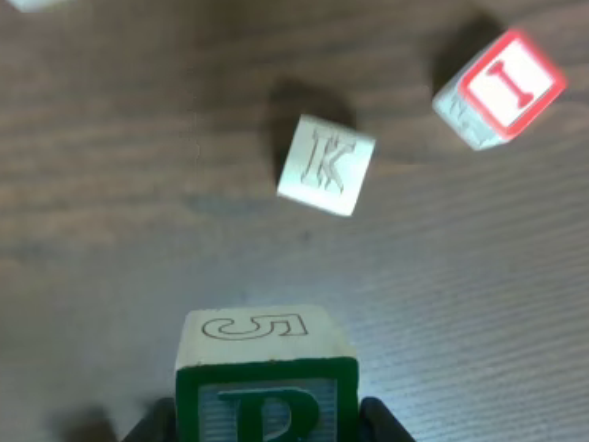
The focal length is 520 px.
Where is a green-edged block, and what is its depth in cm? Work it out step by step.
Pixel: (266, 358)
Opposite edges: (178, 415), (357, 407)
Size in pixels = √((357 − 178)² + (415 − 407)²) = 179 px
True size ≈ 2.8 cm
Distance from the camera = focal length × true size / size in pixels = 520 × 2.8 / 179 = 8.1 cm
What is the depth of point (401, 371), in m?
0.230
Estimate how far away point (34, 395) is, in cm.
23.5
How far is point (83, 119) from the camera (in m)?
0.225
